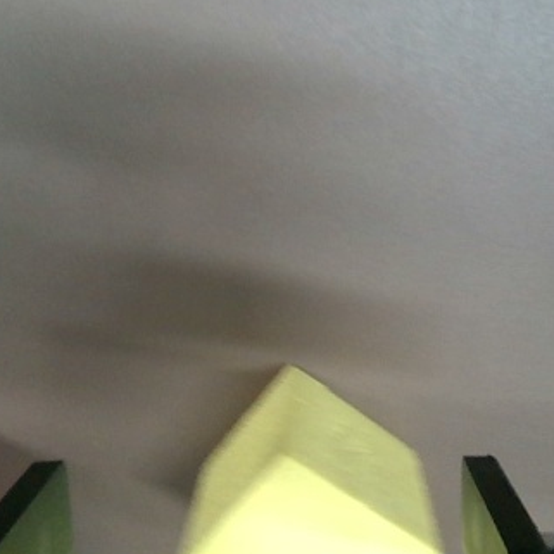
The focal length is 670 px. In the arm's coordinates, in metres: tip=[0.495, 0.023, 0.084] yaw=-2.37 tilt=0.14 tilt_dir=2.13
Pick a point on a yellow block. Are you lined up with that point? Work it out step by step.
Yellow block: pixel (308, 506)
Spot straight below the gripper: (286, 323)
Error right in the image ≈ 0.009 m
Error up in the image ≈ -0.035 m
Image right, in the arm's axes = (cos(yaw), sin(yaw)) = (cos(-2.37), sin(-2.37)) = (-0.717, -0.697)
Image up, in the arm's axes = (-sin(yaw), cos(yaw)) = (0.697, -0.717)
Move = error right × image right + error up × image up = 0.009 × (-0.717, -0.697) + (-0.035) × (0.697, -0.717) = (-0.031, 0.019) m
Goal = tip + move = (0.495, 0.023) + (-0.031, 0.019) = (0.464, 0.042) m
Length of the move = √((-0.031)² + 0.019²) = 0.036 m
Lined up (within 0.02 m)? 0.036 ≥ 0.02, so no
